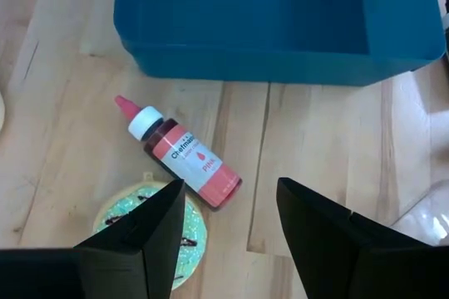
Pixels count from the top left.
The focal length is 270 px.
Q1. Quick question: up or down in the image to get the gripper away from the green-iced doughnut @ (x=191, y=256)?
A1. up

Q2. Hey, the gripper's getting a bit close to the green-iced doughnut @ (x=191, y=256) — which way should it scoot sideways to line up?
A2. left

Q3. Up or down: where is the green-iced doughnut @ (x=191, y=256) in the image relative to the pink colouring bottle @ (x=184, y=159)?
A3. down

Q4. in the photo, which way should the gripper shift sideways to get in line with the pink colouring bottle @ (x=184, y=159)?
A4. left

